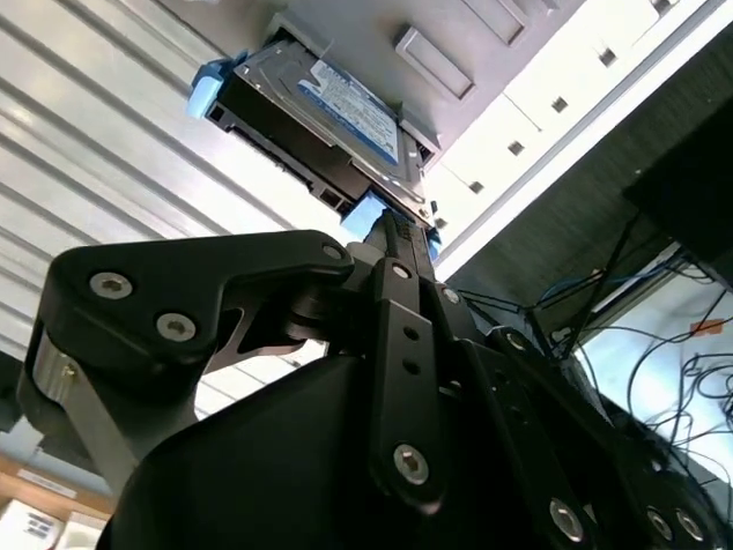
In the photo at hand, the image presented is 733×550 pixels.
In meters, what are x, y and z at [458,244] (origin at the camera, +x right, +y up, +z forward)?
(0.075, 0.025, 0.375)

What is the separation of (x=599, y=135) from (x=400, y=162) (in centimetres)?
18.6

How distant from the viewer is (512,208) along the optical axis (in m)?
0.36

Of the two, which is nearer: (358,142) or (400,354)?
(400,354)

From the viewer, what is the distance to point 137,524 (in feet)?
0.17

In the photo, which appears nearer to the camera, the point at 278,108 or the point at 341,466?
the point at 341,466

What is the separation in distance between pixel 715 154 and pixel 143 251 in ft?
4.19

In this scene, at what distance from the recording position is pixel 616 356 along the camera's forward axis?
1.31 meters

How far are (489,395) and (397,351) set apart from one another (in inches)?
0.75

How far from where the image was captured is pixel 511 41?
279mm

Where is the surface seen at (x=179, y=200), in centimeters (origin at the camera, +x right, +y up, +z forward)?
(-14.7, 5.9, 35.8)

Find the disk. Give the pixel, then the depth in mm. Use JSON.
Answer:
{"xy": [330, 105], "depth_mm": 209}

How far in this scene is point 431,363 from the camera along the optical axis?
89mm

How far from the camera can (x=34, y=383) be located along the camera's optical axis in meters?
0.08

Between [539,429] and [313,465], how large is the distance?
42 mm

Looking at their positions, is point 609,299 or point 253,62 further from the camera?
point 609,299

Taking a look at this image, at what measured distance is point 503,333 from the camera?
118 millimetres

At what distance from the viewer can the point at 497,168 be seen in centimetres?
34.0
